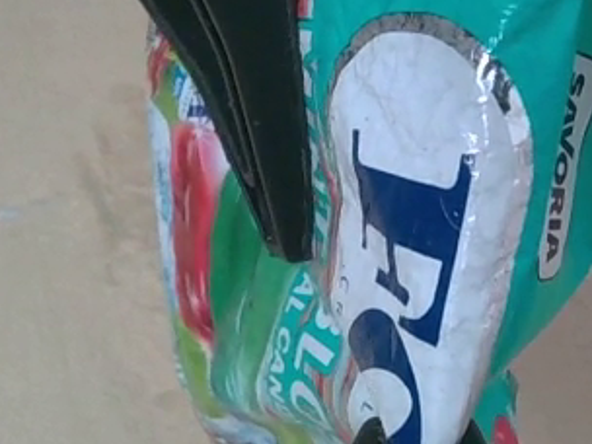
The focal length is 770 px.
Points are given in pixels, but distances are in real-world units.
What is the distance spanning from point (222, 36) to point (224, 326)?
0.195 ft

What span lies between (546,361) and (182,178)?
0.198 metres

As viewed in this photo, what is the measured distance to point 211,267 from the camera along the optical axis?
0.478ft

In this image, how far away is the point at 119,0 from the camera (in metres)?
0.325

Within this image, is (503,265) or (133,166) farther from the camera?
(133,166)

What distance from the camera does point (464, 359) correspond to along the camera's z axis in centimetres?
7.1

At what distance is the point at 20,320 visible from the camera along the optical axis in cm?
28.6

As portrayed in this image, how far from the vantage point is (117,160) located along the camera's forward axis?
30.6 centimetres

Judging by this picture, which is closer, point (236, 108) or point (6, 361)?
point (236, 108)

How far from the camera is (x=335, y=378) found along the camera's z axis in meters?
0.106

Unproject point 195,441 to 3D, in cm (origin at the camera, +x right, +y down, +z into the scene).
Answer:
(-3.4, 7.6, 27.8)

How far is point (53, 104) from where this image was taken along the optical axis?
1.016 feet

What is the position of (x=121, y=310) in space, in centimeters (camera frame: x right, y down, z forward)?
(-6.2, 3.2, 28.9)

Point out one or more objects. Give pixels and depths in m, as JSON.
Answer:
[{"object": "crumpled teal glossy foil packet", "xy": [433, 123], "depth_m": 0.071}]

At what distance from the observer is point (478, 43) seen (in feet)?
0.217

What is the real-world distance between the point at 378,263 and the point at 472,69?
0.024m

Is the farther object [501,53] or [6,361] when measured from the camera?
[6,361]

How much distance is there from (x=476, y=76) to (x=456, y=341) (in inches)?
0.97
